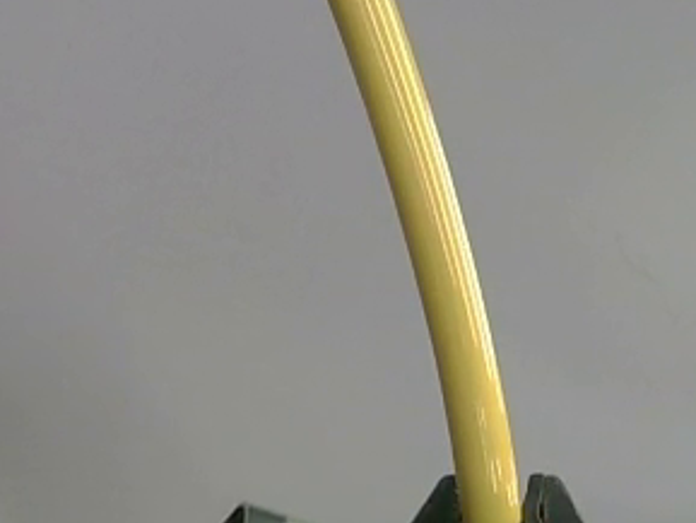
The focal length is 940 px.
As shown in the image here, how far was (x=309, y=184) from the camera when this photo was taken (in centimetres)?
88.1

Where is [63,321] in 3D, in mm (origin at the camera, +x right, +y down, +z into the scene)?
(-255, 57, 902)

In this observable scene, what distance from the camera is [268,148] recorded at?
2.901 feet

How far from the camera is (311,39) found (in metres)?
0.881

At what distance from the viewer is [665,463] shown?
33.35 inches

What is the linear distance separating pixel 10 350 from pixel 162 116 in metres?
0.254

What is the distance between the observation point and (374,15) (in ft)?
0.335

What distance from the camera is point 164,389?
89.2cm

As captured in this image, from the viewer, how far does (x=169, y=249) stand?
89.3 centimetres

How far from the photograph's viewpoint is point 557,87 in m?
0.860

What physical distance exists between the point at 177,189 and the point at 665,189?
17.53 inches

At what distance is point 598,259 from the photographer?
855mm

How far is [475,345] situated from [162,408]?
81.6 centimetres

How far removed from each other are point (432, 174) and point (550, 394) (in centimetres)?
78.6

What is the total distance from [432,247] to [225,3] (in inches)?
32.39

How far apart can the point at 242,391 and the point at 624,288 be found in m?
0.367

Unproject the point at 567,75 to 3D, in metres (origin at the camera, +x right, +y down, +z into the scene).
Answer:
(0.200, -0.169, 0.859)

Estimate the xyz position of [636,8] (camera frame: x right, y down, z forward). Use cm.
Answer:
(26.3, -23.0, 85.4)
